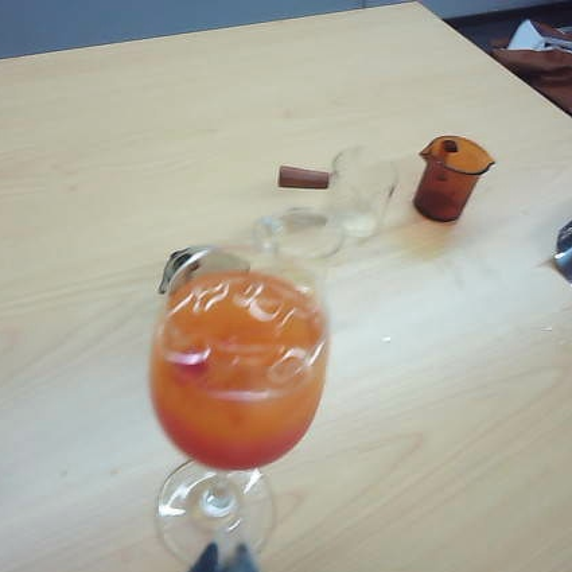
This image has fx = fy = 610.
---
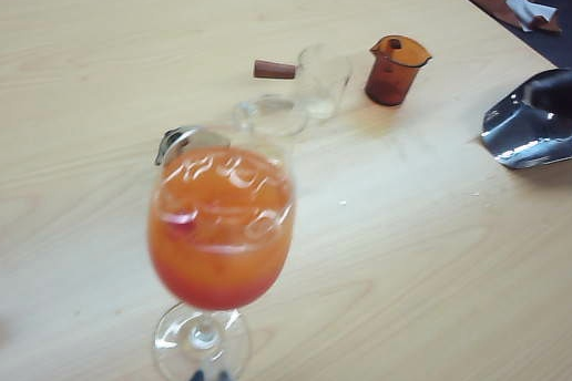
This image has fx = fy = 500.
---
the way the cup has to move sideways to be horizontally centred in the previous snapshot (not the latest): left.
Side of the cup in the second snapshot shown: right.
